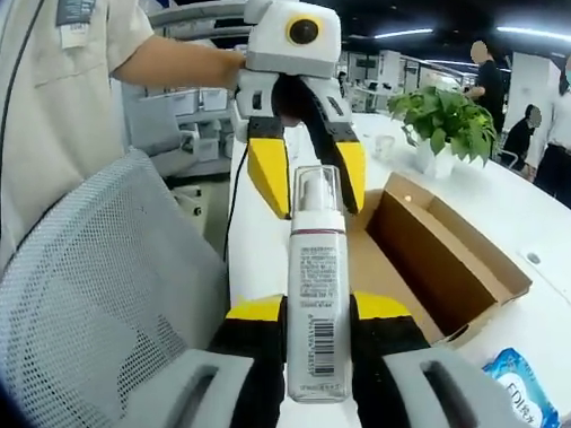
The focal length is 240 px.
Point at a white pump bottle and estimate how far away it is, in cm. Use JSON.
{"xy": [318, 297], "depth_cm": 9.9}
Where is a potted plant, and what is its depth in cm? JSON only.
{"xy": [446, 123], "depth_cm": 60.8}
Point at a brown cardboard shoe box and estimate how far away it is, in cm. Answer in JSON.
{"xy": [440, 252], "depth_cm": 29.1}
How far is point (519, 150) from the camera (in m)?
2.006
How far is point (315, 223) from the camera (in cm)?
11.9
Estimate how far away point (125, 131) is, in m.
1.505
